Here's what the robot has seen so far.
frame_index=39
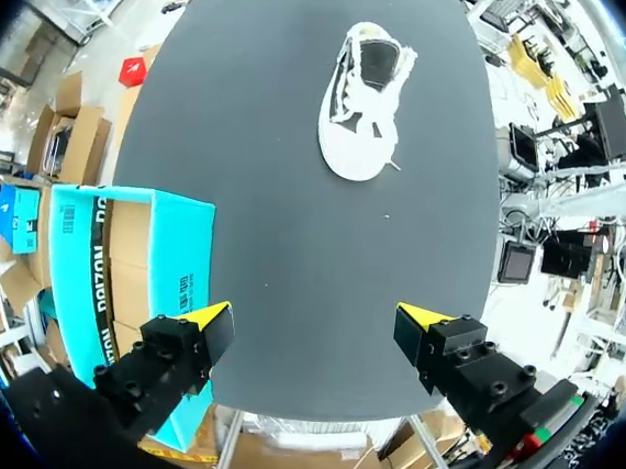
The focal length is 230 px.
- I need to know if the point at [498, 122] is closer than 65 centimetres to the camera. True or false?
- False
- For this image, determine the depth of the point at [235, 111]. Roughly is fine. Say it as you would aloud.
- Thirty centimetres
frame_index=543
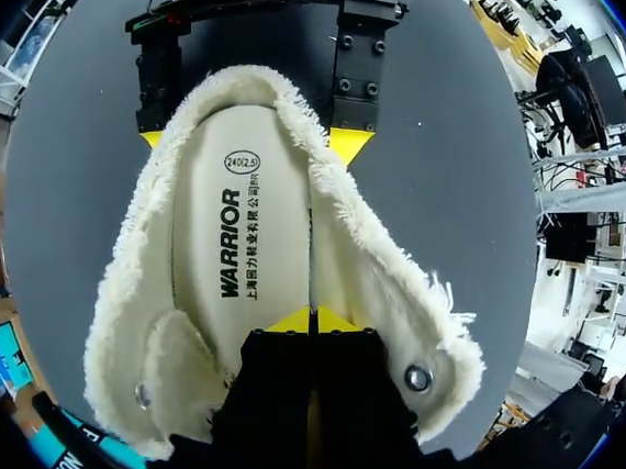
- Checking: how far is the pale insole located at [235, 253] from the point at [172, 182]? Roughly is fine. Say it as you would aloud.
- Four centimetres
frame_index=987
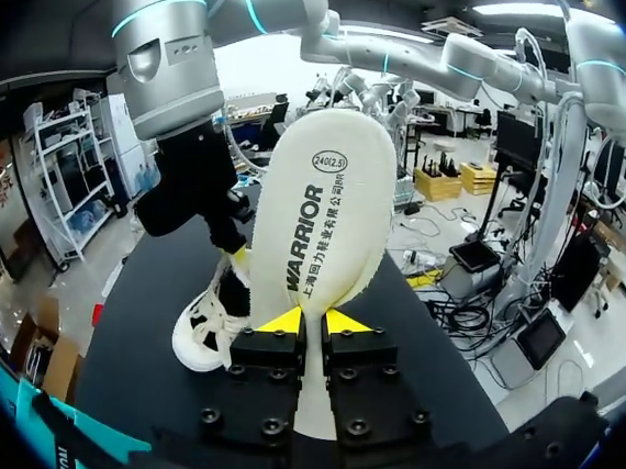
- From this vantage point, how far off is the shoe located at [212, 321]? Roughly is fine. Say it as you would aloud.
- Twenty-six centimetres
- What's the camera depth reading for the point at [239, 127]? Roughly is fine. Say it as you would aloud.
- Three hundred ninety-six centimetres
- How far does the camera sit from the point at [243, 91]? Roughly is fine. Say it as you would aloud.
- Three hundred ninety centimetres
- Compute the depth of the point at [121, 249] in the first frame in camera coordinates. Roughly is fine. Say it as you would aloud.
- Twenty-nine centimetres
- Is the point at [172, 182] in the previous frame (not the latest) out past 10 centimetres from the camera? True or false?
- False
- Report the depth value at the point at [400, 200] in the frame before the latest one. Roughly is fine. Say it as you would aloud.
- Fourteen centimetres
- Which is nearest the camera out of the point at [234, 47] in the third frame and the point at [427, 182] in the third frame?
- The point at [427, 182] in the third frame
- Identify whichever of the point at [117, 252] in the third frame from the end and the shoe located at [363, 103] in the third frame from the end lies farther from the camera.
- The point at [117, 252] in the third frame from the end
